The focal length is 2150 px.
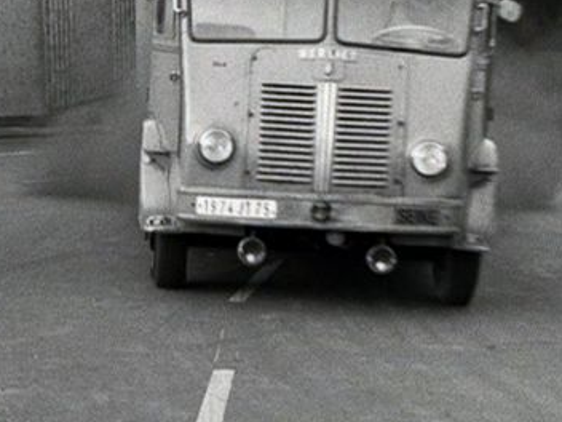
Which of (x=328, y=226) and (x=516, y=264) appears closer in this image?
(x=328, y=226)

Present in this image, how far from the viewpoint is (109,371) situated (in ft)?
36.5

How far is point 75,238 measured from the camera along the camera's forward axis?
56.1ft

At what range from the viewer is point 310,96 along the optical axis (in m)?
13.7

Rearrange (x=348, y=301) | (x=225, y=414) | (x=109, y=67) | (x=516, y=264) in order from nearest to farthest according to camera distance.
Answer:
(x=225, y=414) < (x=348, y=301) < (x=516, y=264) < (x=109, y=67)

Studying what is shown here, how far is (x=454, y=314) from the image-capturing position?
1388 cm

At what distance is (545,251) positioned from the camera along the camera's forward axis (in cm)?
1779

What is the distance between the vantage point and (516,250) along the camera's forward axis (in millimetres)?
17829

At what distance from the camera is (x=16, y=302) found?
44.5ft

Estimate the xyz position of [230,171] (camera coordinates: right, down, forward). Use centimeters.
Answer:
(-32, -25, 1371)

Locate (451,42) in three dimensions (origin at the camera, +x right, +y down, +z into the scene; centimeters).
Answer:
(110, -109, 1395)

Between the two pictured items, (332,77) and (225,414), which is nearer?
(225,414)

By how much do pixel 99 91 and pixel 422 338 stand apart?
20100 mm

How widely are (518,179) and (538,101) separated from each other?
25.3ft

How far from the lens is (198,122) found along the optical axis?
13759 mm

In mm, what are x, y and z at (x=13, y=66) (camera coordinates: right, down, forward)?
(-3933, -2125, 31587)

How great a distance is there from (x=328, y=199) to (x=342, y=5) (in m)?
1.29

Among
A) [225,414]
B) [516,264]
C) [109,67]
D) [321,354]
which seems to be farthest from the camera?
[109,67]

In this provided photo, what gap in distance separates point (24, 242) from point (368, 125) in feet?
13.7

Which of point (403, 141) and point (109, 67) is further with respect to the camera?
point (109, 67)

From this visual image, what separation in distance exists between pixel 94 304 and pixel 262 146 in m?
1.46

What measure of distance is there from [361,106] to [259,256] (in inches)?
45.4

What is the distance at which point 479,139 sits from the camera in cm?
1408
